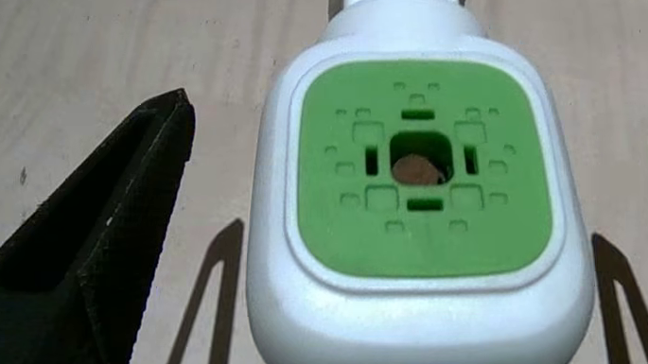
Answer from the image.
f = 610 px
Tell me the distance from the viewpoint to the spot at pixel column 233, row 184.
18.5 centimetres
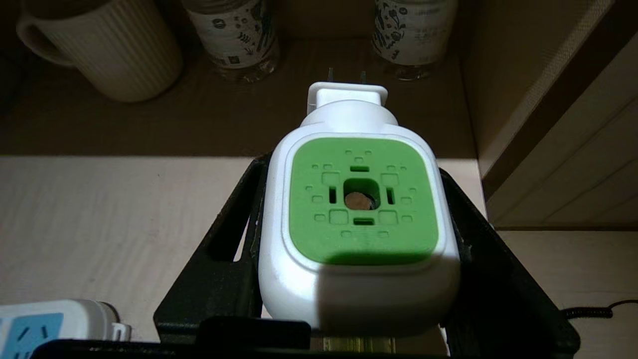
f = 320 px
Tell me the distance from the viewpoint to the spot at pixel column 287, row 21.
31.5 centimetres
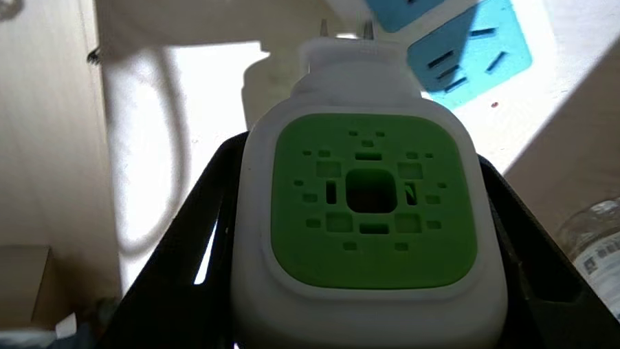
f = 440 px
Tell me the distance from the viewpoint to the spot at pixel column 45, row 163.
122.6 centimetres
